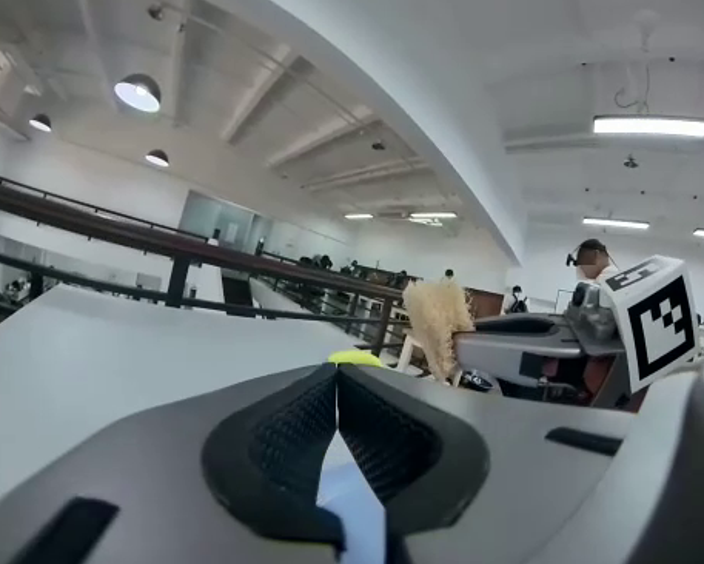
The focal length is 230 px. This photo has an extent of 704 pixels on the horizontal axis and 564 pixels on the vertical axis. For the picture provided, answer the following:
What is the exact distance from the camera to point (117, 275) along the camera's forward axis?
3766 millimetres

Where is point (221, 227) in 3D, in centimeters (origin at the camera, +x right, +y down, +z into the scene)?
(-346.2, -138.9, 548.2)

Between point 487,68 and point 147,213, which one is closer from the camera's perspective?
point 487,68

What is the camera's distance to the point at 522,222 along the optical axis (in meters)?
4.361

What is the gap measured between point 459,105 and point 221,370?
2.844 meters

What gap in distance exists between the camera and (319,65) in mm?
1040

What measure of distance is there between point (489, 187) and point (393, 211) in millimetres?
3534

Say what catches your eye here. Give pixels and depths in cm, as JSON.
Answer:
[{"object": "sponge", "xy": [438, 316], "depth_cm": 18.8}]

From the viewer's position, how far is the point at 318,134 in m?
4.182

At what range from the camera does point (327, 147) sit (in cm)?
459.4

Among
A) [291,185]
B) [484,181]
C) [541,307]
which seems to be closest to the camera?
[484,181]

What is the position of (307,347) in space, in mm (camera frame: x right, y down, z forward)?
(-149, 224, 778)

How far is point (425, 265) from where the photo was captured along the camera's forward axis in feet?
19.137

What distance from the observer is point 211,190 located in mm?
5079

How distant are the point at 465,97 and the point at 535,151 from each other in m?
1.743

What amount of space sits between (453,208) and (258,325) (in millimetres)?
5626

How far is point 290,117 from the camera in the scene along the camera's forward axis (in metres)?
3.840

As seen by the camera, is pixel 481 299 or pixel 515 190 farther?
pixel 481 299
